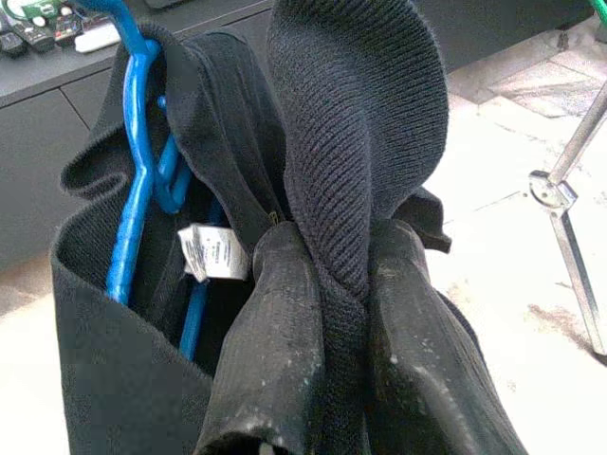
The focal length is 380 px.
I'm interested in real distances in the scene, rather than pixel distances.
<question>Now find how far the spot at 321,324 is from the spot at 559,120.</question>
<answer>About 136cm.</answer>
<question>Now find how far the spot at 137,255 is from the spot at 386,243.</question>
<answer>About 9cm.</answer>
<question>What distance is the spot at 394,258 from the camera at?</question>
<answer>About 7cm.</answer>
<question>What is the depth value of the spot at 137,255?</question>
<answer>About 12cm.</answer>
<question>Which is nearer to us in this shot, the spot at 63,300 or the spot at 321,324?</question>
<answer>The spot at 321,324.</answer>
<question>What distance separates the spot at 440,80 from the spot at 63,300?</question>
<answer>About 12cm.</answer>
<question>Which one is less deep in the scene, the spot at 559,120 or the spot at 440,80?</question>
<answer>The spot at 440,80.</answer>
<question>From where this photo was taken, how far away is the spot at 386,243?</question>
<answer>About 8cm.</answer>
